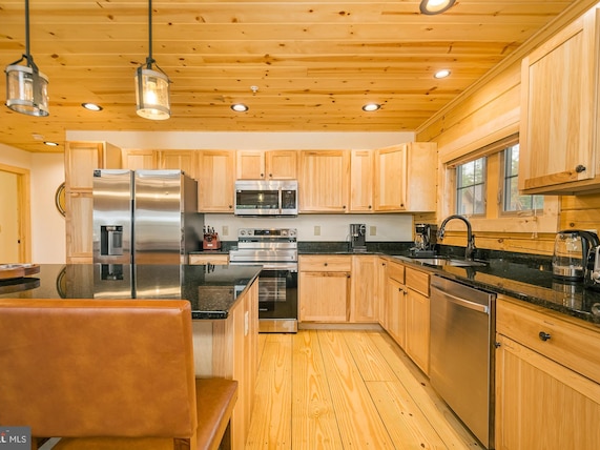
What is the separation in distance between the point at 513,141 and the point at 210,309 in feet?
7.74

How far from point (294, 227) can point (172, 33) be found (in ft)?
7.95

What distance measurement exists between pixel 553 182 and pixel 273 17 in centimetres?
179

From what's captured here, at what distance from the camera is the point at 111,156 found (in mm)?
3193

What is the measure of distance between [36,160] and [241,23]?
515 centimetres

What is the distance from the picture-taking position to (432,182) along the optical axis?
316 centimetres

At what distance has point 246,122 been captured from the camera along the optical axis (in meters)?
3.35

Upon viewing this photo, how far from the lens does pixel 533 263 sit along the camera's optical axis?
1.88 metres

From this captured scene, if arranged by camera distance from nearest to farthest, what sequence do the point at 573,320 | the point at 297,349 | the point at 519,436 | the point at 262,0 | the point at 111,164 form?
the point at 573,320 → the point at 519,436 → the point at 262,0 → the point at 297,349 → the point at 111,164

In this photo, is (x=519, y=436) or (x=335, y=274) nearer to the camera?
(x=519, y=436)

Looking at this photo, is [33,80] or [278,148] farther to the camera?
[278,148]

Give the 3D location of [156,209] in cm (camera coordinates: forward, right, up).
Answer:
(287, -152, 16)

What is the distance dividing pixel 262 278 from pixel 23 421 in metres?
2.40

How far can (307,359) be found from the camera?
2510 millimetres

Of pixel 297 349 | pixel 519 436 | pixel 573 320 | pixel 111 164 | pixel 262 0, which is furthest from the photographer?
pixel 111 164

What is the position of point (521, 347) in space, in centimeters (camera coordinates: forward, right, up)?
(125, 98, -54)

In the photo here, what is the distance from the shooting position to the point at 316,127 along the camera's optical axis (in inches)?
140

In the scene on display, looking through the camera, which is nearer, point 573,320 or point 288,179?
point 573,320

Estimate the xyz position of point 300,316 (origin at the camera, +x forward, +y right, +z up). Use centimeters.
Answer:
(314, -1, -104)

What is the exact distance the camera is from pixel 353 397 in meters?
1.96

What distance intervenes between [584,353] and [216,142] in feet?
12.3

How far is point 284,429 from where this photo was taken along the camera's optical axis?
1.66 metres

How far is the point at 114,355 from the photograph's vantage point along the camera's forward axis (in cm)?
69
